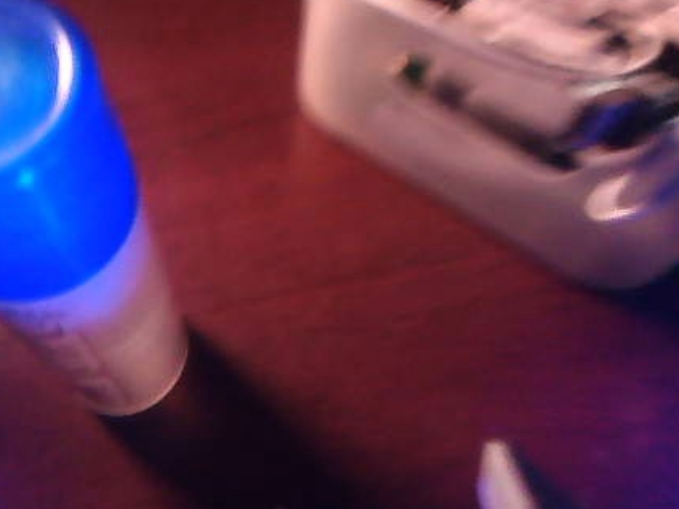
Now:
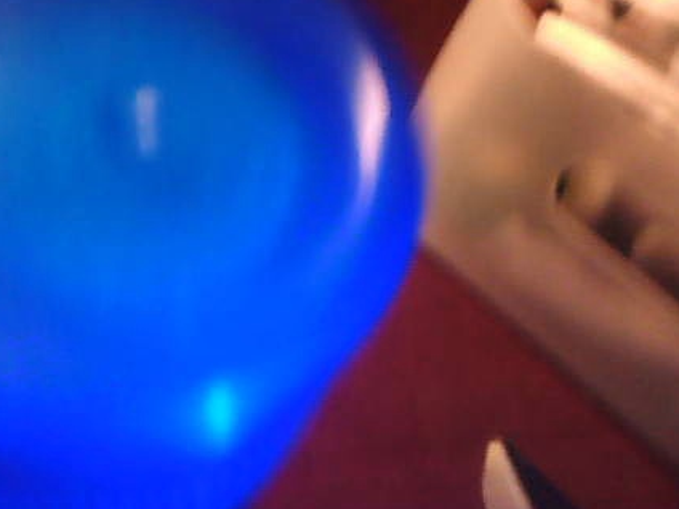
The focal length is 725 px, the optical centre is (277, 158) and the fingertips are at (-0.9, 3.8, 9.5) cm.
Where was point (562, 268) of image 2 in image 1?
[423, 133]
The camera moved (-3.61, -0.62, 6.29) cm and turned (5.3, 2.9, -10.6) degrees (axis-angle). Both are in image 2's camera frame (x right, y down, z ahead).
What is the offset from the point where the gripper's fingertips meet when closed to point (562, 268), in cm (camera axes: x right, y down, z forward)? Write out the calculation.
Match in image 1: (423, 133)
Lens distortion: small
With the camera's turn undone = (423, 133) rotated by (-5.3, -2.9, 10.6) degrees = (382, 223)
Disparity in x = 382 − 562 = -180 px
Pixels from centre = 382 − 277 = 105 px
Depth = (focal length × move right − pixels from centre × move ahead) ÷ disparity = (725 × (-3.61) − 105 × 6.29) ÷ (-180) = (-2617.25 − 660.45) ÷ (-180) = -3277.7 ÷ (-180) = 18.2 cm
Right of the camera = (x − centre x) × depth ÷ focal length = (562 − 277) × 18.2 ÷ 725 = 7.2 cm
Down from the camera = (y − centre y) × depth ÷ focal length = (268 − 158) × 18.2 ÷ 725 = 2.8 cm
From the fingertips = (right, down, depth) − fingertips = (7.2, 2.8, 18.2) − (-0.9, 3.8, 9.5) = (8.1, -1.0, 8.7) cm
If I closed now, would that point be between the fingertips? no
